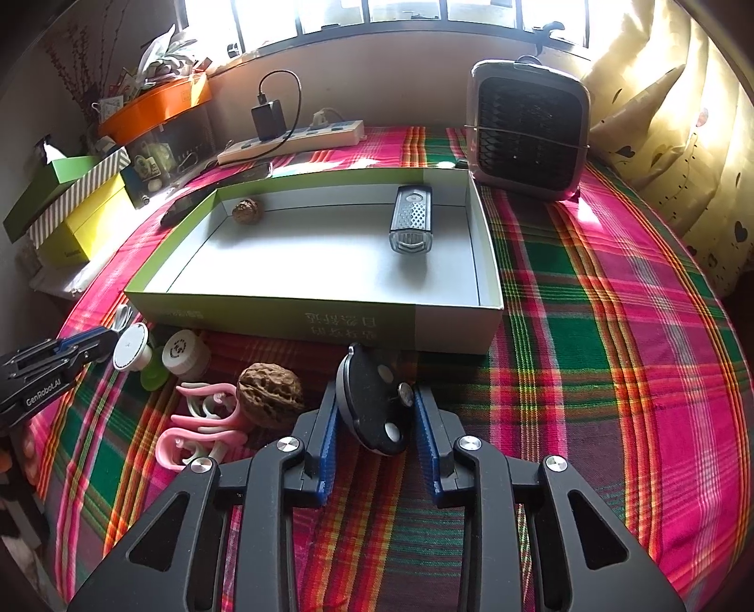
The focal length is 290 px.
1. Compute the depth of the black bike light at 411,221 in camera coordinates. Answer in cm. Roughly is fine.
18 centimetres
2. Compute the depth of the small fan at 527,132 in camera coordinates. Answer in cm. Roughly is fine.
19 centimetres
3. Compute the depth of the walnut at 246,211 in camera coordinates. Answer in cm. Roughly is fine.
23 centimetres
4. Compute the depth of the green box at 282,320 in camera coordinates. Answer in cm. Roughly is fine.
14 centimetres
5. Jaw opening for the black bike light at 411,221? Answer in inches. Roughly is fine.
1 inch
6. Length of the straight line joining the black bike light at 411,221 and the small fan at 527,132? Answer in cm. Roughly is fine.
15 centimetres
